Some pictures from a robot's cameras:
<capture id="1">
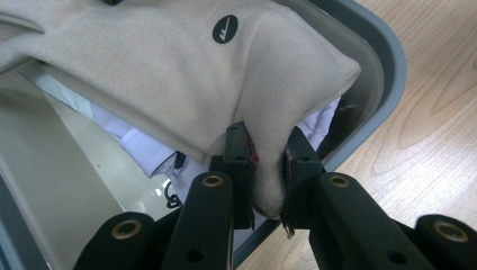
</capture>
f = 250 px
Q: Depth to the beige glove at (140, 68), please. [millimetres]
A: In this image, the depth of the beige glove at (140, 68) is roughly 114 millimetres.
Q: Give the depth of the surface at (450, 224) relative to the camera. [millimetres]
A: The photo places the surface at (450, 224) at a depth of 56 millimetres.
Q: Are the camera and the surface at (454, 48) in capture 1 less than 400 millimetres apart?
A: yes
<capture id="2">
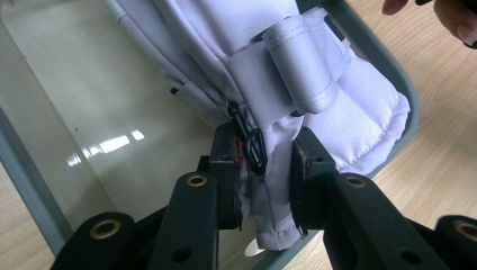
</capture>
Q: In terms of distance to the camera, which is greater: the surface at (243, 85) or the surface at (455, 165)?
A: Comparing how far the surface at (243, 85) and the surface at (455, 165) are from the camera, the farther is the surface at (455, 165).
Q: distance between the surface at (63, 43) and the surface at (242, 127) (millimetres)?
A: distance from the surface at (63, 43) to the surface at (242, 127) is roughly 186 millimetres
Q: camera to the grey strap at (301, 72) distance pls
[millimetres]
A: Seen from the camera, the grey strap at (301, 72) lies at a depth of 77 millimetres.
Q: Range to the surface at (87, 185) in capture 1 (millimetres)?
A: The depth of the surface at (87, 185) in capture 1 is 186 millimetres.
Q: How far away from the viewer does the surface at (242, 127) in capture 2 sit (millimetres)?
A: The surface at (242, 127) in capture 2 is at a depth of 90 millimetres.
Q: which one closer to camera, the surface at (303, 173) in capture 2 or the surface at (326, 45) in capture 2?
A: Between the surface at (303, 173) in capture 2 and the surface at (326, 45) in capture 2, the lens is nearest to the surface at (303, 173) in capture 2.
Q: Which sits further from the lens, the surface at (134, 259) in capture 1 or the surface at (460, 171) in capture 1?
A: Of the surface at (460, 171) in capture 1 and the surface at (134, 259) in capture 1, the more remote from the camera is the surface at (460, 171) in capture 1.
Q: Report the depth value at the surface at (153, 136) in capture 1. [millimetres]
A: The range from the camera to the surface at (153, 136) in capture 1 is 117 millimetres.
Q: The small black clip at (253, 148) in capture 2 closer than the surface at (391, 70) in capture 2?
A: yes
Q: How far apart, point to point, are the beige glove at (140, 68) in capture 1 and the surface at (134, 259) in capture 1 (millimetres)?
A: In the real scene, the beige glove at (140, 68) in capture 1 and the surface at (134, 259) in capture 1 are separated by 90 millimetres, point to point.
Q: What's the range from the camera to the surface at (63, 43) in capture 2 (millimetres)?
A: Looking through the camera, the surface at (63, 43) in capture 2 is about 191 millimetres away.
